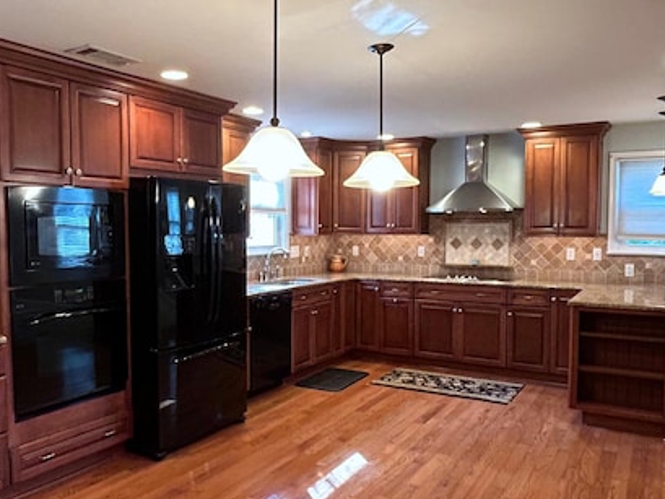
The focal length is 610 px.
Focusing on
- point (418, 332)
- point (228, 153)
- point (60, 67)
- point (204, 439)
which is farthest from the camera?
point (418, 332)

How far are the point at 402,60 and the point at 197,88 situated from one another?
1.38m

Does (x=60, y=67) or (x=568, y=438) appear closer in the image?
(x=60, y=67)

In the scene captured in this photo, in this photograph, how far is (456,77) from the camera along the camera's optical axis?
388 cm

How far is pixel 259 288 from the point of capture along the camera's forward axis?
5.16 metres

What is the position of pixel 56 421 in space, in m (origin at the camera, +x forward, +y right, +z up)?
(3.23, -1.51, -0.94)

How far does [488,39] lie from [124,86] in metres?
2.08

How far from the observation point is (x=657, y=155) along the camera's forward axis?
18.6 feet

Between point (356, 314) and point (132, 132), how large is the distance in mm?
3408

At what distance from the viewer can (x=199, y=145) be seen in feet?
13.7

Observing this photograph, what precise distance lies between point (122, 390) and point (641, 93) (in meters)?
4.03

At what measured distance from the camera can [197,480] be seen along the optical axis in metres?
3.35

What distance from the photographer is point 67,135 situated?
3272 millimetres

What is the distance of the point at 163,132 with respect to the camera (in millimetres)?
3894

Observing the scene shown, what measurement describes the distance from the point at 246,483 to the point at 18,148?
2159mm

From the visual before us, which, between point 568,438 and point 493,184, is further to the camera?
point 493,184

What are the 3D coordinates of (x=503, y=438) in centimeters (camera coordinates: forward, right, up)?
(416, 113, -126)

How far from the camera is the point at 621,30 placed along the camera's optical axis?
119 inches

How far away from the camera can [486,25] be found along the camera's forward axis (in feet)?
9.53

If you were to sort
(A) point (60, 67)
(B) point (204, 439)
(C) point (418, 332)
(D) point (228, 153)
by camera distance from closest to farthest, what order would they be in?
1. (A) point (60, 67)
2. (B) point (204, 439)
3. (D) point (228, 153)
4. (C) point (418, 332)

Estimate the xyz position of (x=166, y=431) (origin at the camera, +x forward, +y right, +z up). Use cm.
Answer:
(363, -101, -111)

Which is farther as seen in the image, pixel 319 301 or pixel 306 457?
pixel 319 301

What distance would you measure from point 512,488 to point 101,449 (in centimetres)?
234
